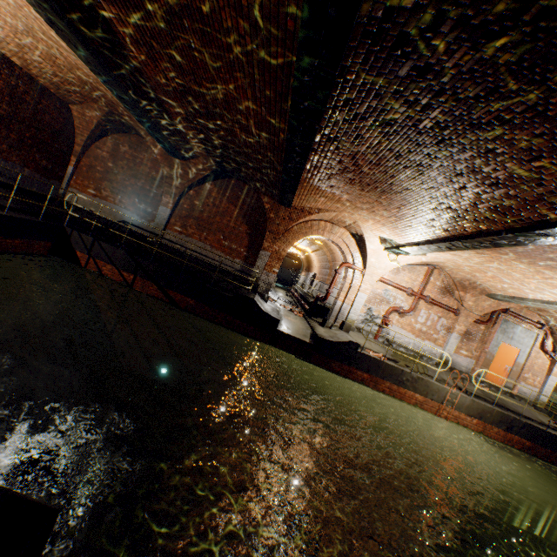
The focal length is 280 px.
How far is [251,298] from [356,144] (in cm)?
691

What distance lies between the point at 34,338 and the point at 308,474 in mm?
11592

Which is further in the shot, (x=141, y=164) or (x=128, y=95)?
(x=141, y=164)

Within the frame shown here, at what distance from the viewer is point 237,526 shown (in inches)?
308

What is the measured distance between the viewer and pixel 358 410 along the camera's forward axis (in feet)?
37.3

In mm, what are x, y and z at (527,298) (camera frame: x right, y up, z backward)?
(9282, -729, -10367)

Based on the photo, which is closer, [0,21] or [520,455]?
[0,21]

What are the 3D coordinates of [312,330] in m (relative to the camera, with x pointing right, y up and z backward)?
(1.53, -2.30, -12.39)

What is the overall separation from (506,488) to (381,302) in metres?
9.13

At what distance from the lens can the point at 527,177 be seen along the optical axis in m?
4.45

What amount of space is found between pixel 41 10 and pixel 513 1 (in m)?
7.17

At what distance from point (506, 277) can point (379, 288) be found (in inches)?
190

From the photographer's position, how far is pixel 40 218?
9.58 metres

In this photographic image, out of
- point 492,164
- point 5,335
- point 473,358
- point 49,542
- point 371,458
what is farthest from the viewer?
point 473,358

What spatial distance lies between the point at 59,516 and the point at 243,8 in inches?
406

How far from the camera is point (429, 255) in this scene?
11.1 metres

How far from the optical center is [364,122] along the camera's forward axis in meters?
4.69

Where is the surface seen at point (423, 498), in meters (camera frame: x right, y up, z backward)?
(5.90, -8.94, -11.34)

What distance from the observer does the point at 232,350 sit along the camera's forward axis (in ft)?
36.4

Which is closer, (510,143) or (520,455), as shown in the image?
(510,143)

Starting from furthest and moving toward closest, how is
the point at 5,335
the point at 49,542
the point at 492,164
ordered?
the point at 5,335 > the point at 49,542 > the point at 492,164

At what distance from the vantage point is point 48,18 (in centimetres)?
513

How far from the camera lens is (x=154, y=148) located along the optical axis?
38.5ft
